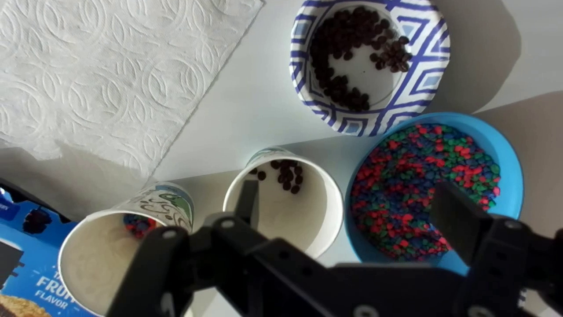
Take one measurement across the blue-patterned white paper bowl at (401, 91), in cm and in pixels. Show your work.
Actual size ≈ 14.8 cm
Edge pixels: (289, 68), (445, 68)
Size in the image = 445 − 289 = 156 px
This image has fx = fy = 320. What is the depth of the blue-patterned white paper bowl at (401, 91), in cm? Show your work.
Distance from the camera = focal length × actual size / size in the image = 320 × 14.8 / 156 = 30.4 cm
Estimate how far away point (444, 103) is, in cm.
35.1
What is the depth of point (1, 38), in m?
0.286
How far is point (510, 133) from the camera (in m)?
0.369
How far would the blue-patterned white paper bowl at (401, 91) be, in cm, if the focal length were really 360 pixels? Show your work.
Distance from the camera = focal length × actual size / size in the image = 360 × 14.8 / 156 = 34.2 cm
